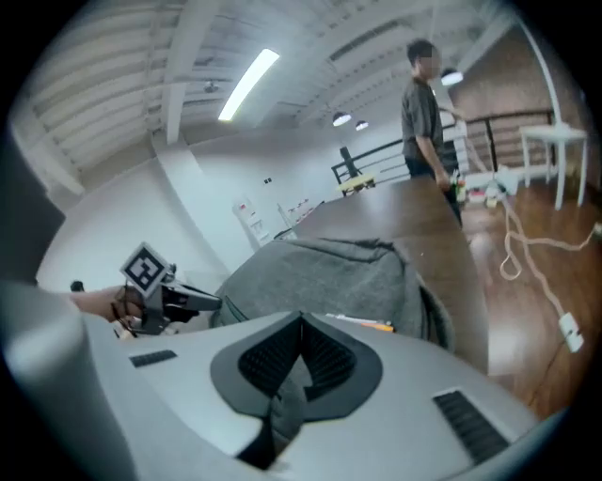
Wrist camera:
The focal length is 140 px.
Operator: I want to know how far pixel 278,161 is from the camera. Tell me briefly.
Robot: 3.31 meters or so.
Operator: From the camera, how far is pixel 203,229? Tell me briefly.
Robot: Roughly 2.00 meters.
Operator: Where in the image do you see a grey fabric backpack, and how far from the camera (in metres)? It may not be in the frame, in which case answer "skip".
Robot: 329,276, 0.21 meters
